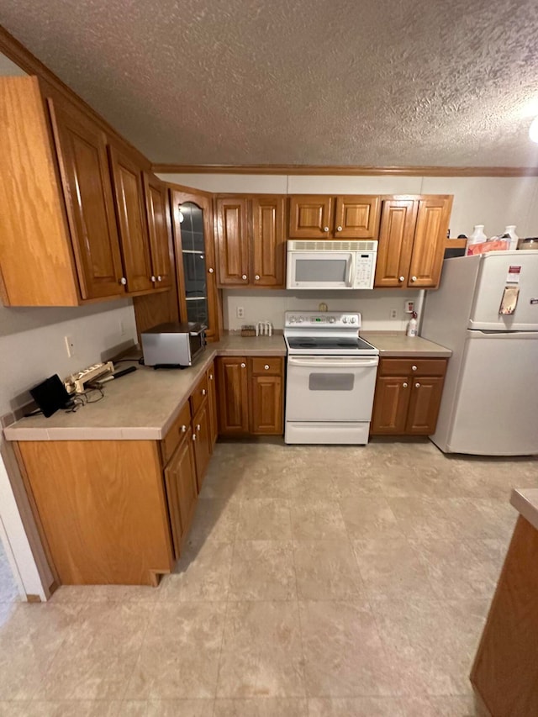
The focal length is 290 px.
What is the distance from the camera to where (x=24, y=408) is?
1.27 metres

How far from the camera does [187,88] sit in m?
1.48

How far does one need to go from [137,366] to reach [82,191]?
3.42ft

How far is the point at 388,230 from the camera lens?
2439 millimetres

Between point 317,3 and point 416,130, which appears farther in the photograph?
point 416,130

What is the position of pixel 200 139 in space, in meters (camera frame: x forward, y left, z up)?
(2.05, 0.49, 1.57)

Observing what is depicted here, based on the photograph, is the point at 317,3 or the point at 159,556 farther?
the point at 159,556

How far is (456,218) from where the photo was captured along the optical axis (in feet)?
9.02

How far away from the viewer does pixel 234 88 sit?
1482 mm

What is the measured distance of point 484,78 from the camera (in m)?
1.41

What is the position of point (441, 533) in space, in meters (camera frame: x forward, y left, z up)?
(1.77, -1.07, -1.08)

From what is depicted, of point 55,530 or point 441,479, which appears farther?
point 441,479

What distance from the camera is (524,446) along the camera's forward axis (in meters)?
2.38

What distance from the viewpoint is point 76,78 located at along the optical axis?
1411 millimetres

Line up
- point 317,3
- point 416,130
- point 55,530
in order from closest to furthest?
point 317,3
point 55,530
point 416,130

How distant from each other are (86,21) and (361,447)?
3009 mm

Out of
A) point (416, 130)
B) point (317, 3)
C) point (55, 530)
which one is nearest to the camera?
point (317, 3)

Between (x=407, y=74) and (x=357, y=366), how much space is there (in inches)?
68.8

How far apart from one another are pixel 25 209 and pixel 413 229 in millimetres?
2603

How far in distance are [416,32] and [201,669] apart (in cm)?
271

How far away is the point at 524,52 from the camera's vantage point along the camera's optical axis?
1.25 metres

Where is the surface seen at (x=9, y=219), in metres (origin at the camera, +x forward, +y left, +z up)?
(1.09, 0.99, 0.53)

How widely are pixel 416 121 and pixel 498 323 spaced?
1489 millimetres
